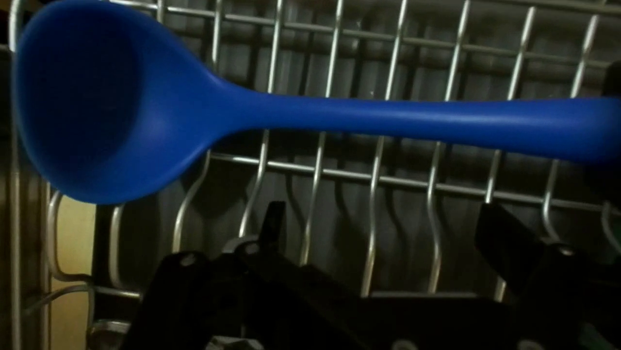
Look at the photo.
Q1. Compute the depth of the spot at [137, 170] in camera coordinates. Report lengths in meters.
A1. Roughly 0.175 meters from the viewpoint.

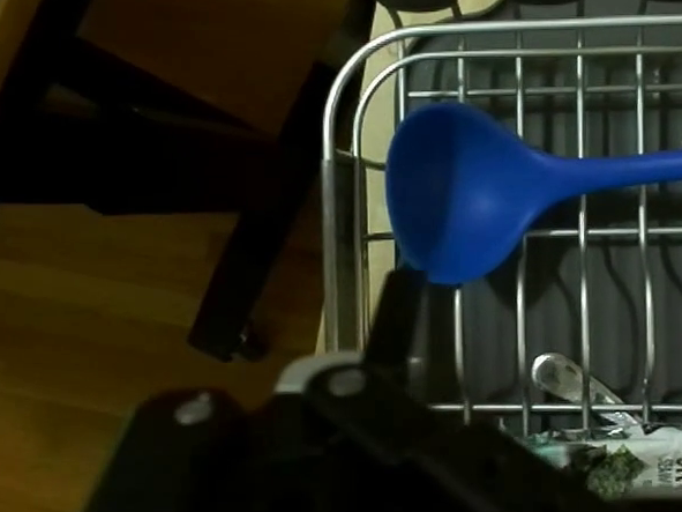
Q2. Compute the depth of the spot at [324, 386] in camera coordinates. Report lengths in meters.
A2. Roughly 0.117 meters from the viewpoint.

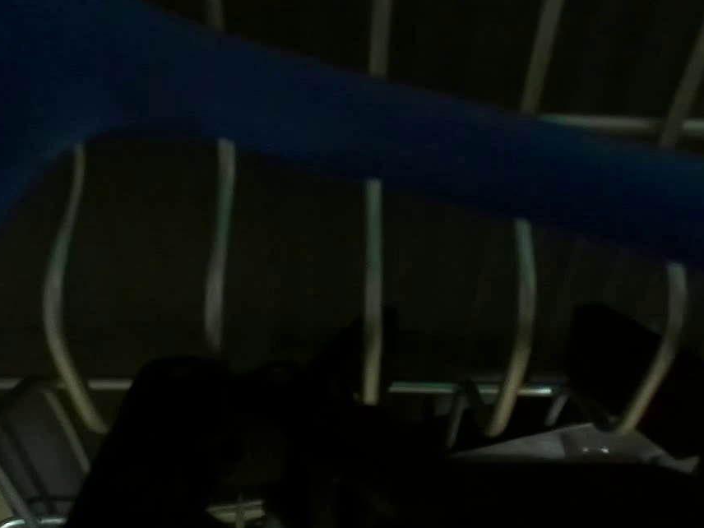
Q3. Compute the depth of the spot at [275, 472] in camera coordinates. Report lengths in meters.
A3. Roughly 0.118 meters from the viewpoint.

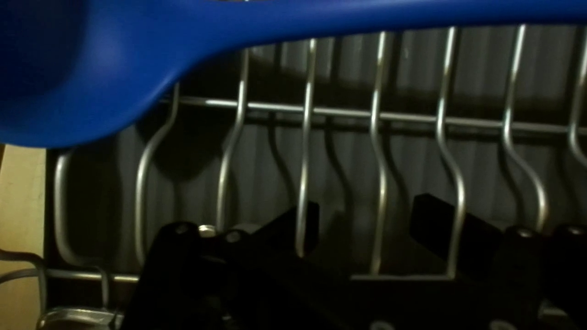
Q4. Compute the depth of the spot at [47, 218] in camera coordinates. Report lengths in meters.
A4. Roughly 0.181 meters from the viewpoint.

